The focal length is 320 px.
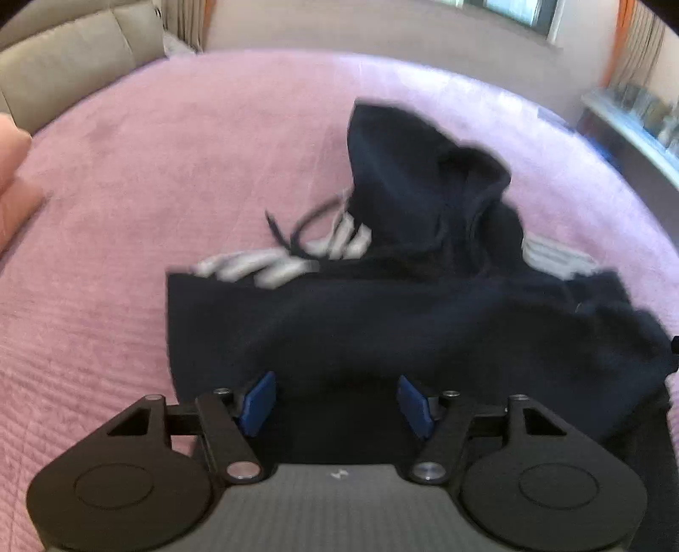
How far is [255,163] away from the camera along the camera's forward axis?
1.200ft

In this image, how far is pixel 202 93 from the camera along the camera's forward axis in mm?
569

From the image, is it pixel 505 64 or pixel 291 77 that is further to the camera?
pixel 505 64

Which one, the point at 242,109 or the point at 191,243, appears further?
the point at 242,109

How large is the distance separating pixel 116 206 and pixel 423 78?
96.7cm

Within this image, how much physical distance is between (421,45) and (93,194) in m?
1.816

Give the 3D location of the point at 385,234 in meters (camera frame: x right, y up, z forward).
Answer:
(0.043, 0.056, 0.269)

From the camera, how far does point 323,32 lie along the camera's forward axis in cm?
129.8

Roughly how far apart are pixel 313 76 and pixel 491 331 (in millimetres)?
796

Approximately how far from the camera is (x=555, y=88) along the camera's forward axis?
4.266 feet

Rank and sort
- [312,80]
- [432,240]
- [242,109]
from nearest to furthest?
[432,240]
[242,109]
[312,80]

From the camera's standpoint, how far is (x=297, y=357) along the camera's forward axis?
0.158 metres

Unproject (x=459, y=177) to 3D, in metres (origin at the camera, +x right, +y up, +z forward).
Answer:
(0.150, 0.147, 0.343)

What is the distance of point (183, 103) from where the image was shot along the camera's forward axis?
1.720ft

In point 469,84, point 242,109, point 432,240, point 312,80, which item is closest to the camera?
point 432,240

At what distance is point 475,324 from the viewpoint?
7.36 inches

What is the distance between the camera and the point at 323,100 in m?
0.545

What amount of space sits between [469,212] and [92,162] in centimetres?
57.2

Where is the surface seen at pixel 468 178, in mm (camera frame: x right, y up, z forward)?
(158, 143, 336)

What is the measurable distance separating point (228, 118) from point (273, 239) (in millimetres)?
341

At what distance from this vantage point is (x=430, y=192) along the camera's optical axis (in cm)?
31.5

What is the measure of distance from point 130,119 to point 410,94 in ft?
2.138

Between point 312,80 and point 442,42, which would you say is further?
point 442,42
